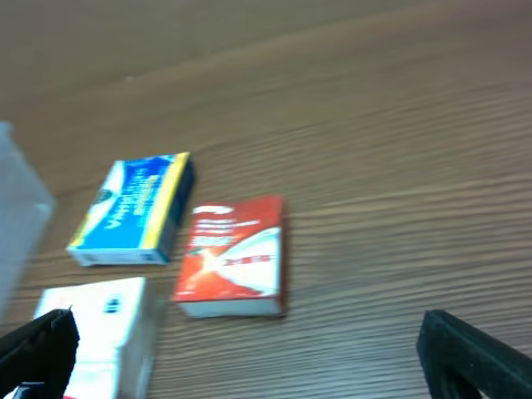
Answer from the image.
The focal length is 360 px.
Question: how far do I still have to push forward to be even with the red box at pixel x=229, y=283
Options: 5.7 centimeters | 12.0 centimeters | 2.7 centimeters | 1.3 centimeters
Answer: 12.0 centimeters

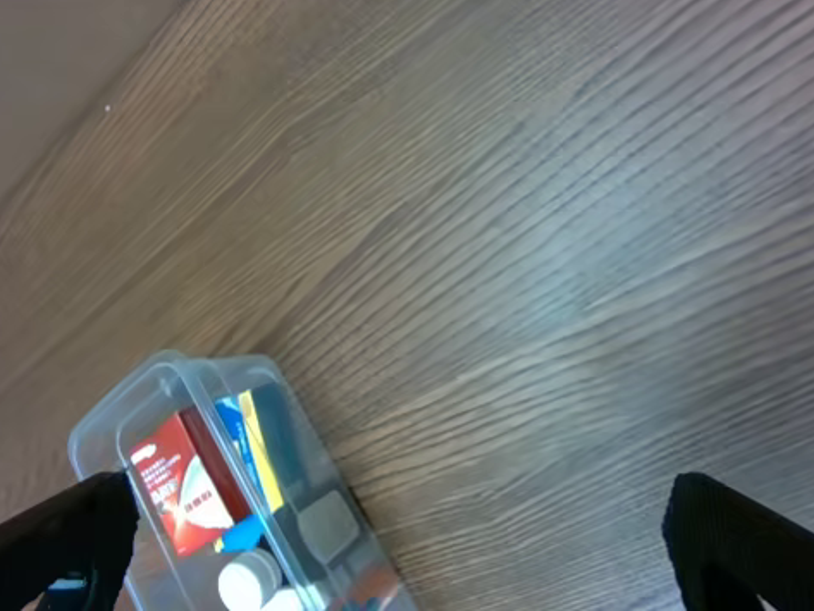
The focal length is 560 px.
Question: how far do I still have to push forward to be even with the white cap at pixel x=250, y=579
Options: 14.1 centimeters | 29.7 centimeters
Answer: 14.1 centimeters

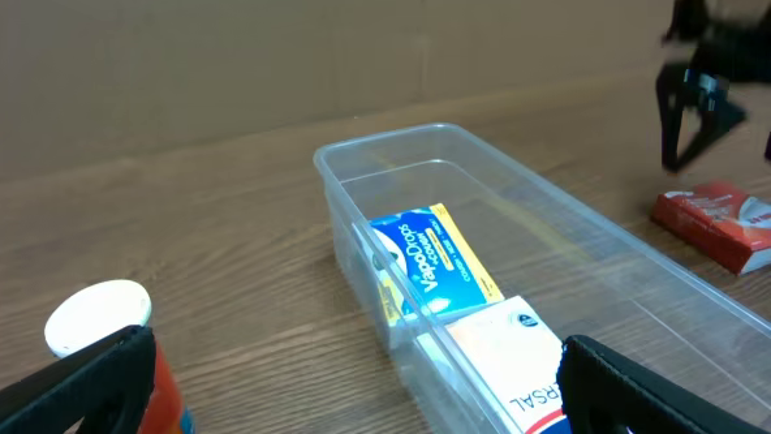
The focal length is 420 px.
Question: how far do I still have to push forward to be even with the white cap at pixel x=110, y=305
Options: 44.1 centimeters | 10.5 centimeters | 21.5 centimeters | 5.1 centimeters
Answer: 5.1 centimeters

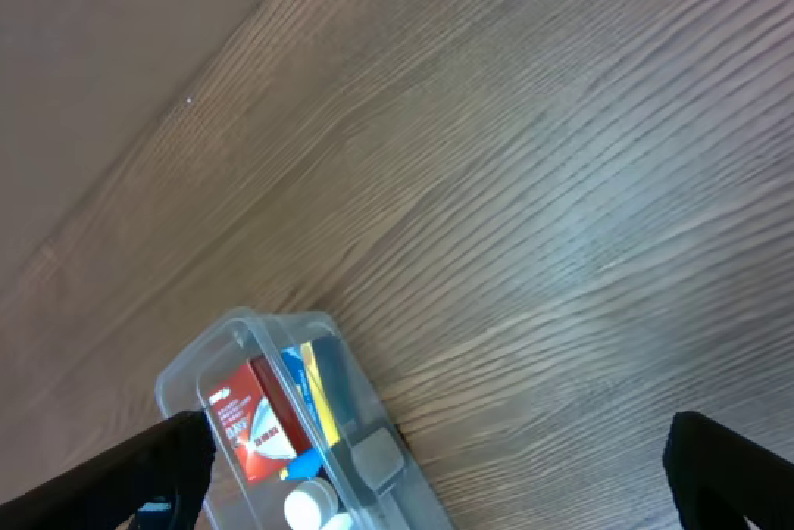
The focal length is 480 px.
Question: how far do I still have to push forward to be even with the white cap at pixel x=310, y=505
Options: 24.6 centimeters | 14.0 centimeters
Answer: 14.0 centimeters

